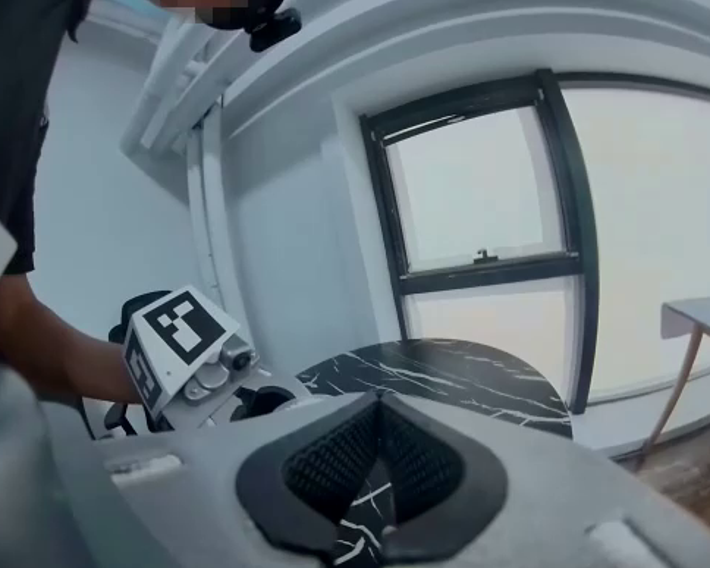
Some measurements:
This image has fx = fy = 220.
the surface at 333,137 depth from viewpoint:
80.3 centimetres.
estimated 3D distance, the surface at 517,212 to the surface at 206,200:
147.7 centimetres.
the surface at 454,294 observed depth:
102.5 centimetres.
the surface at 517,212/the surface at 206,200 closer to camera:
The surface at 517,212.
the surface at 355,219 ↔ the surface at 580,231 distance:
95.2 centimetres.
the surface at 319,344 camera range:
104.1 centimetres.
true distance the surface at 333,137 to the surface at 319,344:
91.2 centimetres.
